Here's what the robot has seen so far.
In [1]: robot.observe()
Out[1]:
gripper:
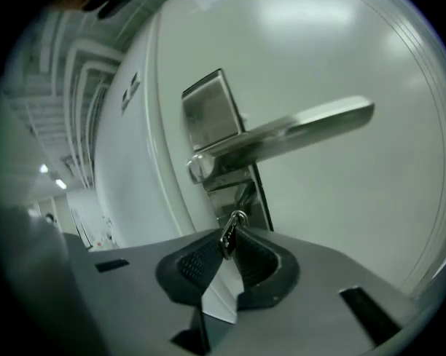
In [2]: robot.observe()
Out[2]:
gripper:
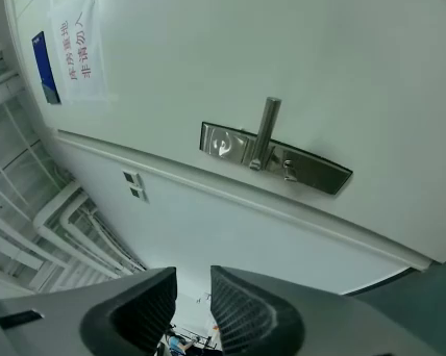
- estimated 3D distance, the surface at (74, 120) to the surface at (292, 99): 0.79 m
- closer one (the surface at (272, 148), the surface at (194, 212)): The surface at (272, 148)
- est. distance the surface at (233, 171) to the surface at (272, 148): 0.12 m
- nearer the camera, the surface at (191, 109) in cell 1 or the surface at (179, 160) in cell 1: The surface at (191, 109) in cell 1
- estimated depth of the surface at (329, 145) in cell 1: 0.09 m
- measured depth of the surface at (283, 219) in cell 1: 0.13 m
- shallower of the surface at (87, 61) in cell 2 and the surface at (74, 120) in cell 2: The surface at (87, 61) in cell 2
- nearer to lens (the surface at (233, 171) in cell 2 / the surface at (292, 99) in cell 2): The surface at (292, 99) in cell 2
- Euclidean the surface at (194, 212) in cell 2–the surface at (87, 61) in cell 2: 0.69 m
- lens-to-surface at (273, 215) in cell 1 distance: 0.13 m
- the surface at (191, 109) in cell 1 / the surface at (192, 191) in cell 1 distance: 0.12 m
